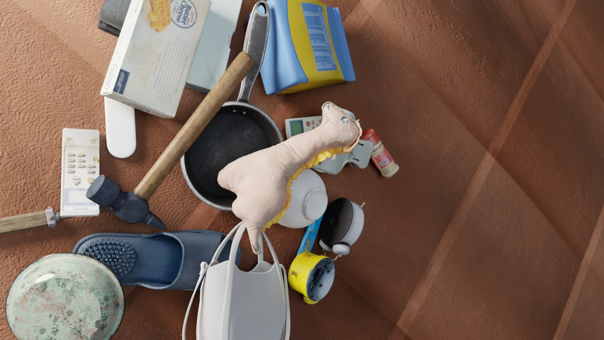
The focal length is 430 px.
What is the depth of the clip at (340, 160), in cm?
84.2
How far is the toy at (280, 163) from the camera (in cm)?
73.3
